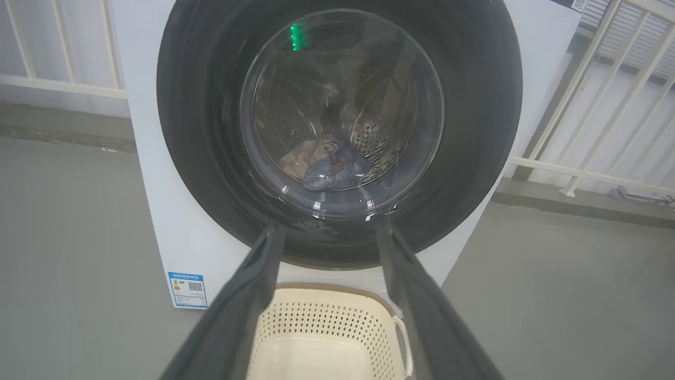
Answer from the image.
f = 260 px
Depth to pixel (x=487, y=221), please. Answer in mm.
Around 1078 millimeters
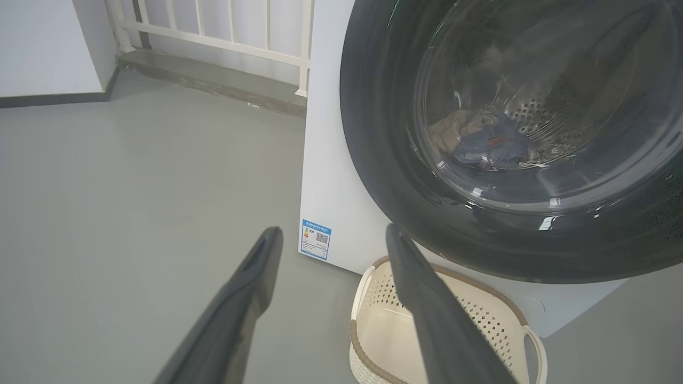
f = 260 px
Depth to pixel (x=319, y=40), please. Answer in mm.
Around 330 millimeters
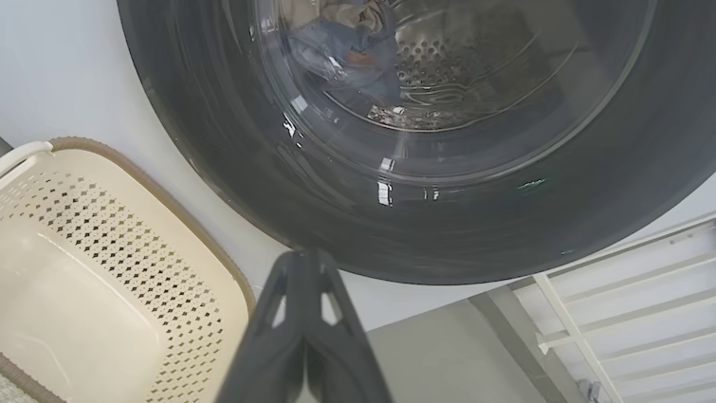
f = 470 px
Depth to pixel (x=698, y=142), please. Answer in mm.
Around 342 millimeters
